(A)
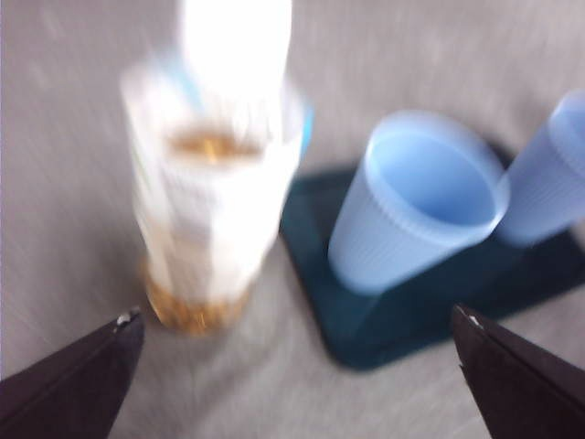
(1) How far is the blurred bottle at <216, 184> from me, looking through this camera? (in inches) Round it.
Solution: 5
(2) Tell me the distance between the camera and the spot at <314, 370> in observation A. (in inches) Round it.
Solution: 10
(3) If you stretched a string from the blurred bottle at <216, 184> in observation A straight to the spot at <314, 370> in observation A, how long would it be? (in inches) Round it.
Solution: 7
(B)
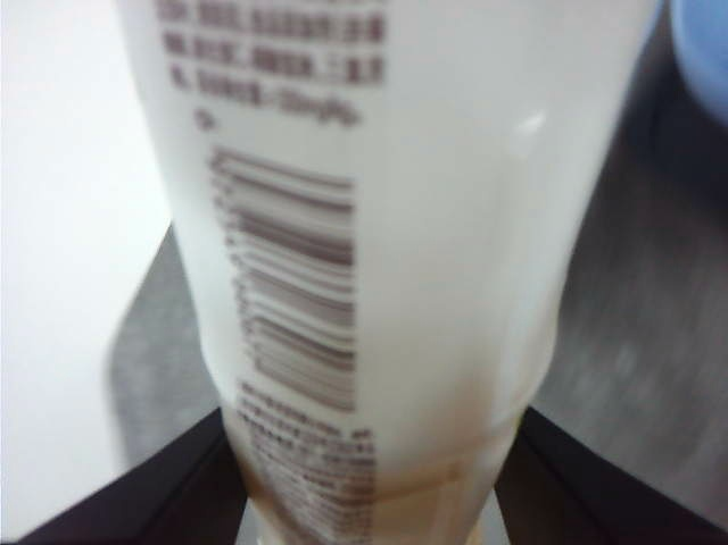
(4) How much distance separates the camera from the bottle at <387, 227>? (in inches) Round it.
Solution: 3
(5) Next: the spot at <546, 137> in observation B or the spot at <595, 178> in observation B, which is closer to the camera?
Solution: spot at <546, 137> in observation B
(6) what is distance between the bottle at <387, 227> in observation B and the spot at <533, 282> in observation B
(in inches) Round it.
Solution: 6
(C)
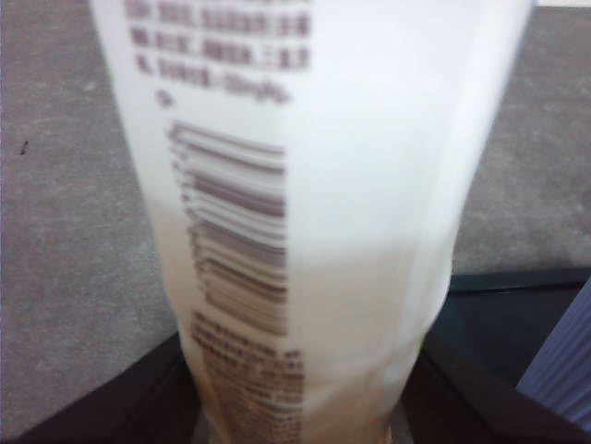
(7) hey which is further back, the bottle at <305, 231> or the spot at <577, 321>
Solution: spot at <577, 321>
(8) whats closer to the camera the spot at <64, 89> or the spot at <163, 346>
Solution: spot at <163, 346>
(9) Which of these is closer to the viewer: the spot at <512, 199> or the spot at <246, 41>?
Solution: spot at <246, 41>
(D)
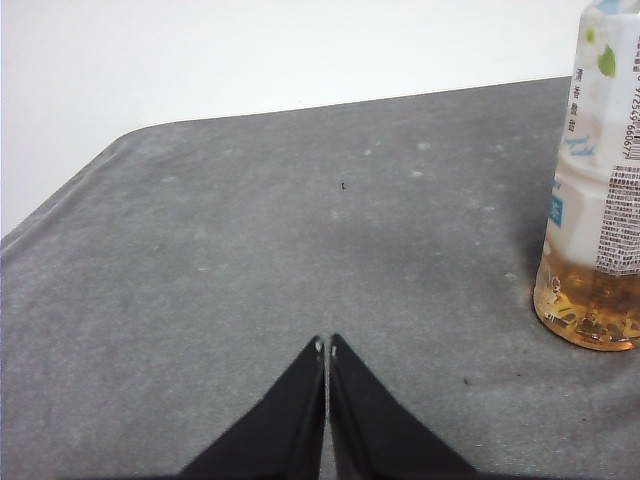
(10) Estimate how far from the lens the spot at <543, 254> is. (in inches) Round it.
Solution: 10
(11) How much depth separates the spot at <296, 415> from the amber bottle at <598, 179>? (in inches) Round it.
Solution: 5
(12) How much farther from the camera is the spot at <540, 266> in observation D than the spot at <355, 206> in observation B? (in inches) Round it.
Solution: 7
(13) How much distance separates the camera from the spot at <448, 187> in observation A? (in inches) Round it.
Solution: 10
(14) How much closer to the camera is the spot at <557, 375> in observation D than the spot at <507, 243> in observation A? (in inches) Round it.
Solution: 5
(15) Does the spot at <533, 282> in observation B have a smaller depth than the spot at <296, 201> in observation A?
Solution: Yep.
